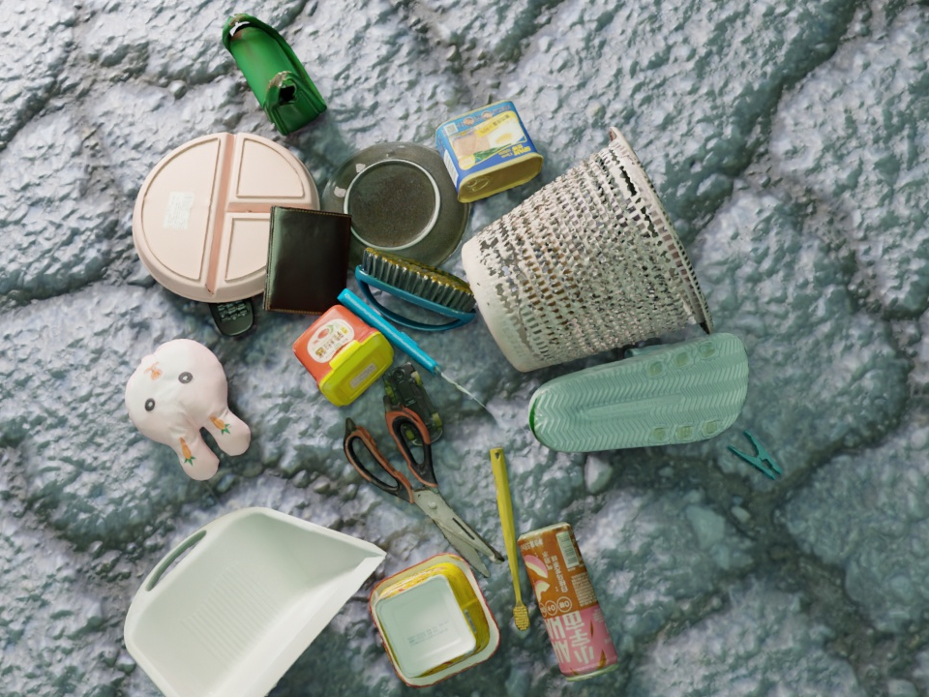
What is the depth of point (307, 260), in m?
1.007
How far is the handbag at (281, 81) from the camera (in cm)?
105.8
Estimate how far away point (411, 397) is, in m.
0.961
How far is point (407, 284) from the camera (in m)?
0.969
